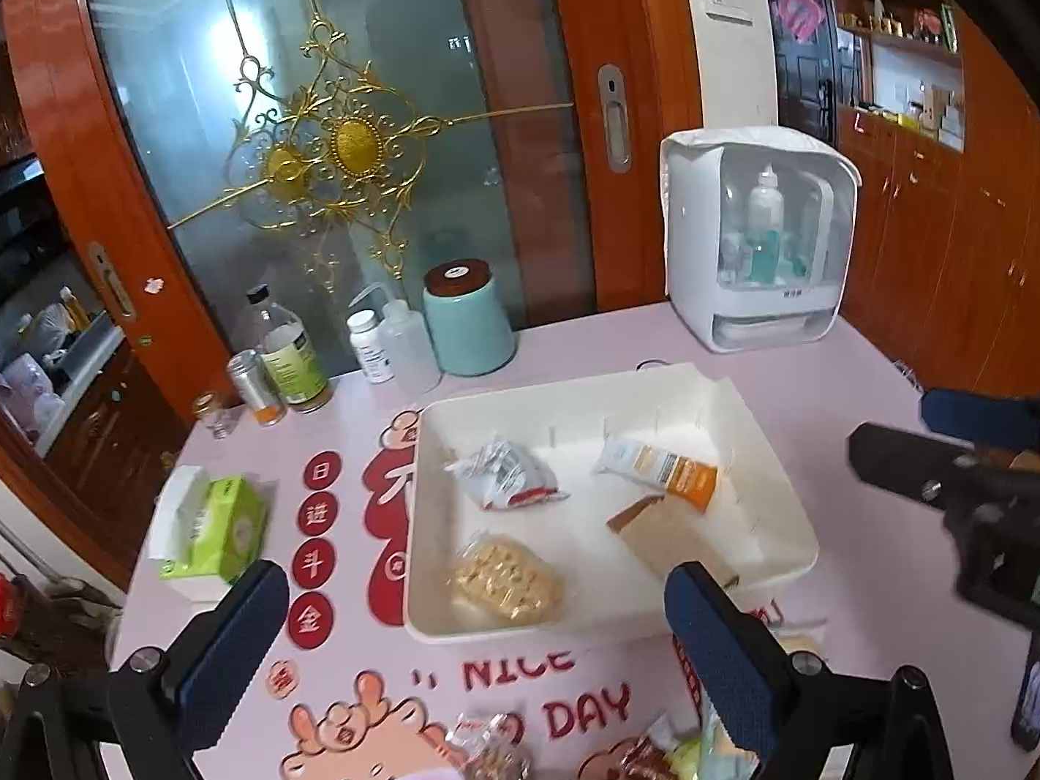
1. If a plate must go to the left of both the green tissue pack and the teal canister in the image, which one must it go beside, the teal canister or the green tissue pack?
the green tissue pack
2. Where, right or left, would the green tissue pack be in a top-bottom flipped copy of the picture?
left
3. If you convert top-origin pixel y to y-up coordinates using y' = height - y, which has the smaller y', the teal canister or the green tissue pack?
the green tissue pack
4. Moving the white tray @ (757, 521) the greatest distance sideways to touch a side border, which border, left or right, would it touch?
left
